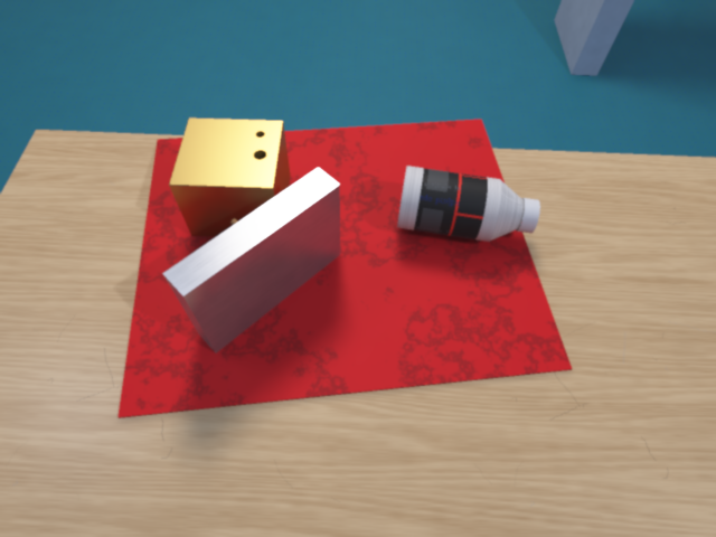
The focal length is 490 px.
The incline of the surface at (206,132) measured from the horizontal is 0 degrees.
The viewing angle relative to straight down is 32 degrees.
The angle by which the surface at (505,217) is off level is 59 degrees.
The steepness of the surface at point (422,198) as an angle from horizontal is 39 degrees.
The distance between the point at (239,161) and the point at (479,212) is 20.5 centimeters.
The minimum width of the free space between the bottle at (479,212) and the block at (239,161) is 10.4 centimeters.
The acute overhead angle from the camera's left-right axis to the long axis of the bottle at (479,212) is 10 degrees.
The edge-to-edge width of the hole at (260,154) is 1.2 centimeters.
